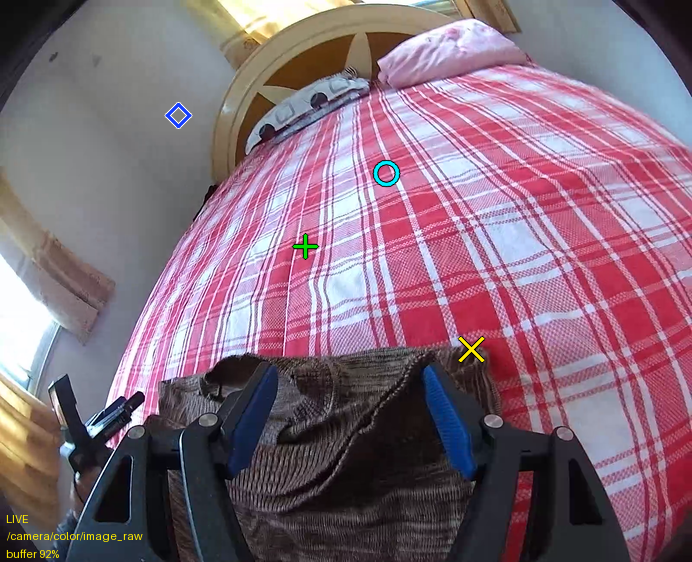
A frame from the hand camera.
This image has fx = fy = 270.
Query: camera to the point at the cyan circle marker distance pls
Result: About 37 centimetres.
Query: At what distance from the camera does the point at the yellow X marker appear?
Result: About 16 centimetres.
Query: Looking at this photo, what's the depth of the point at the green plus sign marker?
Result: About 36 centimetres.
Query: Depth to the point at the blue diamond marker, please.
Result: About 119 centimetres.
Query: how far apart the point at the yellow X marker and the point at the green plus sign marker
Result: About 26 centimetres.
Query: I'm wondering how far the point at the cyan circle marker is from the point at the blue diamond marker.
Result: About 177 centimetres.
